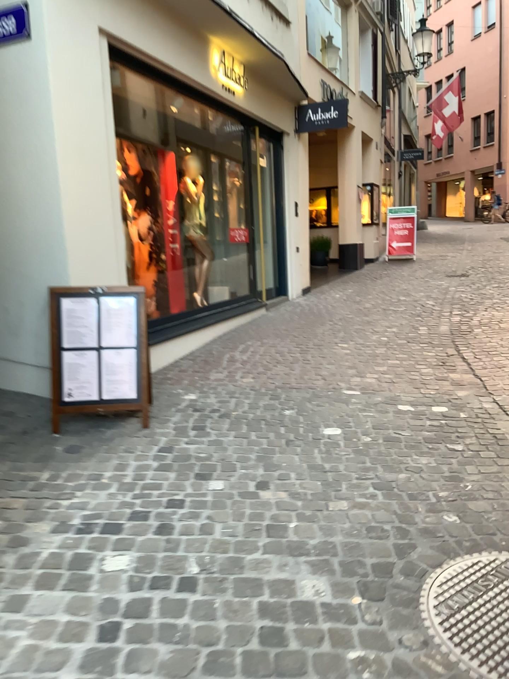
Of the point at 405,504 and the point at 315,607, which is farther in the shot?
the point at 405,504

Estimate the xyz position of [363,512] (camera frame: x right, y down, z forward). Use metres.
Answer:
(0.47, 0.76, 2.40)

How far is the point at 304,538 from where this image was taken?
2.21 meters

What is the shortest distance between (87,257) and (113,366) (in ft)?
3.07

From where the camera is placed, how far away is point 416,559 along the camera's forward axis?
6.81 ft

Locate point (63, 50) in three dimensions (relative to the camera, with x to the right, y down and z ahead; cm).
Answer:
(-120, -178, 358)

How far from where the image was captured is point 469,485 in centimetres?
261

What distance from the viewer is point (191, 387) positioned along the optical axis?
4137 millimetres

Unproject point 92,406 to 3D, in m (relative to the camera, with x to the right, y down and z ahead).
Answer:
(-0.94, 0.43, 3.31)

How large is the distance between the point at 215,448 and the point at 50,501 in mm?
906

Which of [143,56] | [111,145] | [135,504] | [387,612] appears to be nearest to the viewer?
[387,612]

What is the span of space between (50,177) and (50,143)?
21 cm

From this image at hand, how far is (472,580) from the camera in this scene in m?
1.95

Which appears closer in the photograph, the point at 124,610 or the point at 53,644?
the point at 53,644

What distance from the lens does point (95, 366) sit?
3344 millimetres

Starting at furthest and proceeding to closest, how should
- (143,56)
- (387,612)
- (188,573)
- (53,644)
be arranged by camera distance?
(143,56) > (188,573) > (387,612) > (53,644)

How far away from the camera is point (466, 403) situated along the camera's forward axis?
3.70m

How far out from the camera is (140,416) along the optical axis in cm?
340

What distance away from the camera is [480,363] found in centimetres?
456

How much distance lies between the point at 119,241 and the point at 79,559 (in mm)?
2527

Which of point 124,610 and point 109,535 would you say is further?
point 109,535

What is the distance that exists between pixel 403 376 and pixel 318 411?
99 centimetres

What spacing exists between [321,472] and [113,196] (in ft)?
8.10
